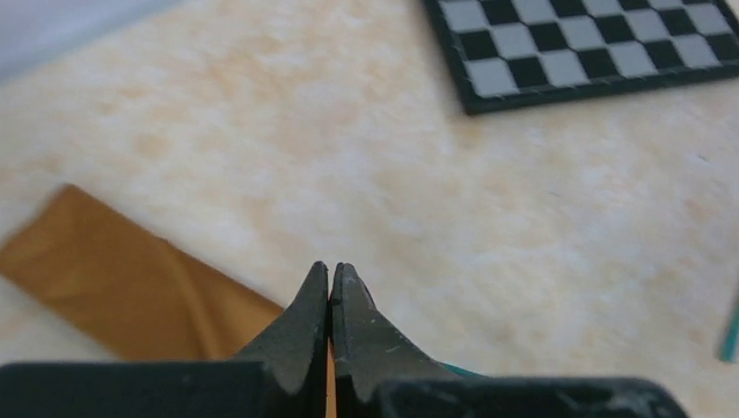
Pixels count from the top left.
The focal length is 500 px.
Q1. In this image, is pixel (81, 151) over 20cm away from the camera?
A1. Yes

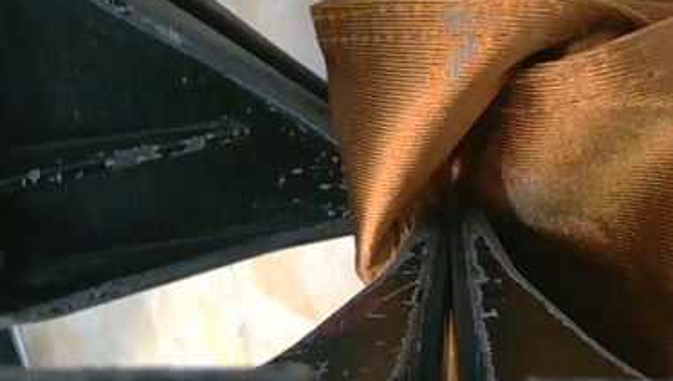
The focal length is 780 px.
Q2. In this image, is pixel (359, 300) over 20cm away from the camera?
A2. No

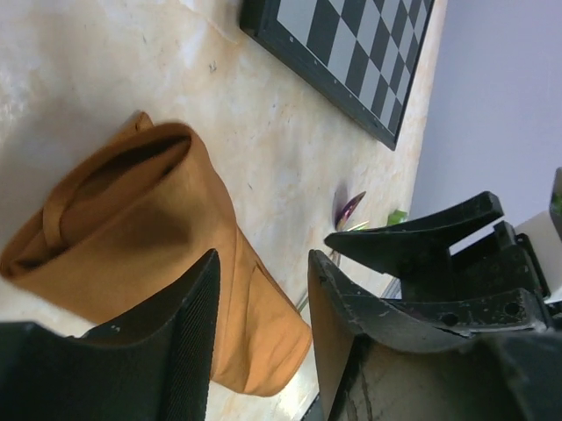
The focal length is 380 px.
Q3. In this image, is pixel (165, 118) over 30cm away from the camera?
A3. No

